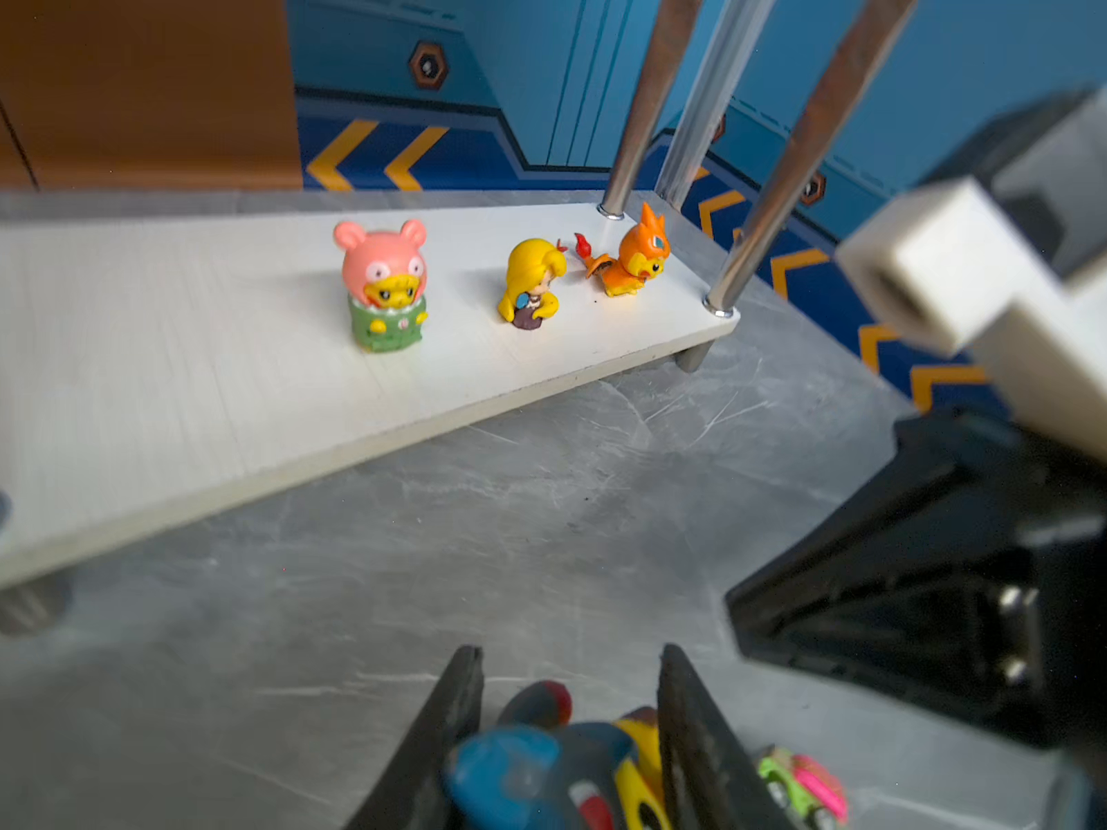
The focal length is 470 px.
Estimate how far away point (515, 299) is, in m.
0.31
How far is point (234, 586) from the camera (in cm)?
22.9
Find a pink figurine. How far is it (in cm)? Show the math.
Location: (385, 274)
Edges: (380, 232), (382, 351)
Size in pixels = sqrt((382 - 380)^2 + (351 - 232)^2) = 119 px
Real size: about 6.0 cm
Distance from the camera = focal length * real size / size in pixels = 470 * 6.0 / 119 = 23.7 cm
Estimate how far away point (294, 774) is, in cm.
19.2
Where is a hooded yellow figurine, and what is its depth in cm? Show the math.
Location: (537, 263)
Edges: (523, 328), (543, 239)
Size in pixels = sqrt((543 - 523)^2 + (328 - 239)^2) = 91 px
Real size: about 5.7 cm
Distance from the camera = focal length * real size / size in pixels = 470 * 5.7 / 91 = 29.4 cm
